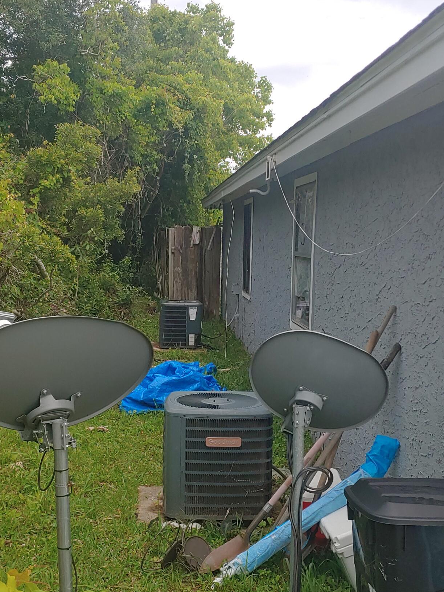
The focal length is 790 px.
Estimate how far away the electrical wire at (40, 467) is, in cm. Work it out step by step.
Endpoints: (45, 450), (45, 491)
Real size ≈ 16.1 cm
Size in pixels = 491 - 450 = 41 px
Distance = focal length × real size / size in pixels = 790 × 16.1 / 41 = 310.2 cm
